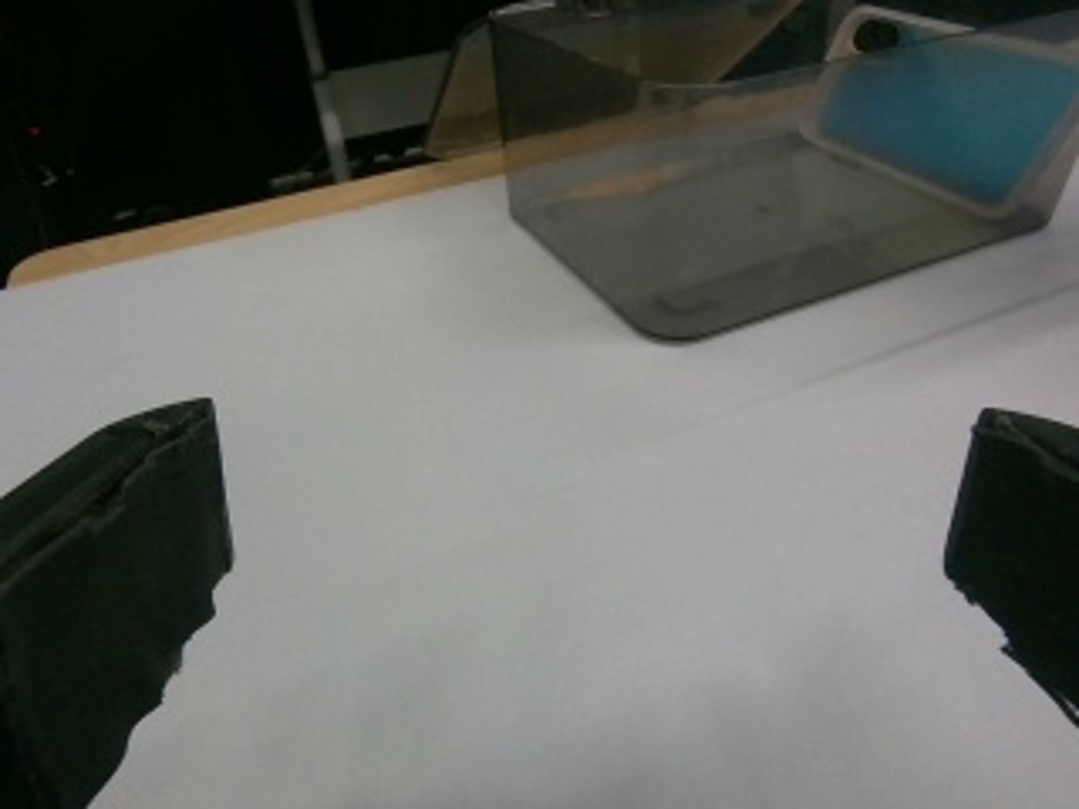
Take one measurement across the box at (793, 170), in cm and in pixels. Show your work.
Actual span ~ 25.5 cm
Opposite edges: (507, 170), (1070, 170)
Span in the image = 1070 - 507 = 563 px
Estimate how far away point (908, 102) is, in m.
0.27
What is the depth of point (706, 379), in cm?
27.4
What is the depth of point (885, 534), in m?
0.21
